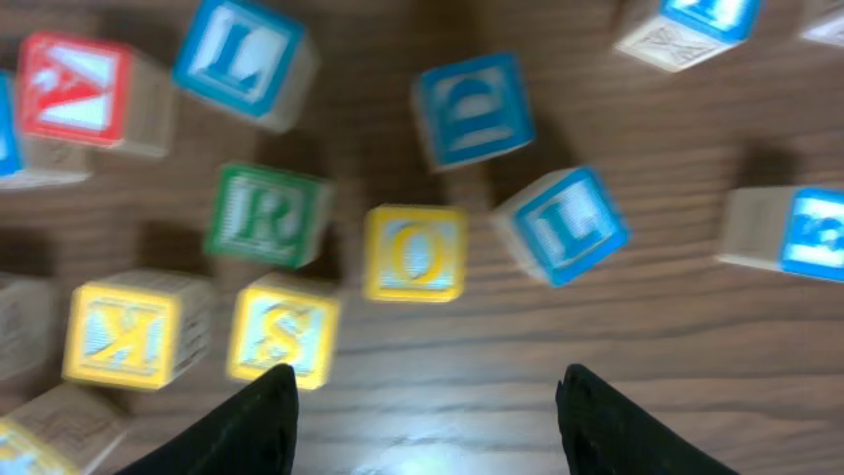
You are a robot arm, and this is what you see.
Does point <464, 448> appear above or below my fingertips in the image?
below
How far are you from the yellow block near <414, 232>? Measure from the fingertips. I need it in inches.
approx. 2.2 in
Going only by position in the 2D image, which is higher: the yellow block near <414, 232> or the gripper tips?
the yellow block near <414, 232>
